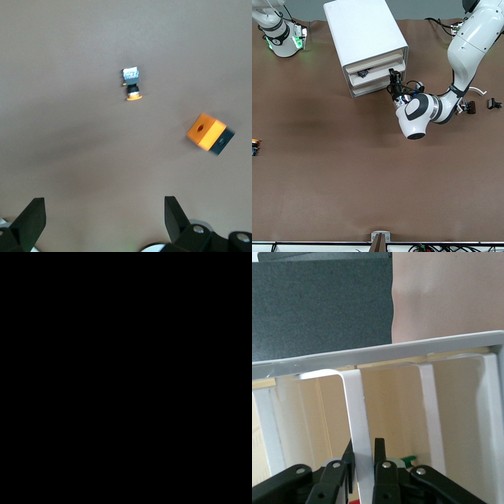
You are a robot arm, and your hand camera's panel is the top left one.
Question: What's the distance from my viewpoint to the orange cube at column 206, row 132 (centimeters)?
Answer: It's 48.9 cm away.

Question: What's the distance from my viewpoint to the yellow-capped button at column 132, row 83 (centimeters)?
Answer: It's 48.1 cm away.

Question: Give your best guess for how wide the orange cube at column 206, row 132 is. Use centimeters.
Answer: Looks like 9.5 cm.

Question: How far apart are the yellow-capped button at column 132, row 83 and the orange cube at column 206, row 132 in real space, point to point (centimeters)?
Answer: I'd say 21.3 cm.

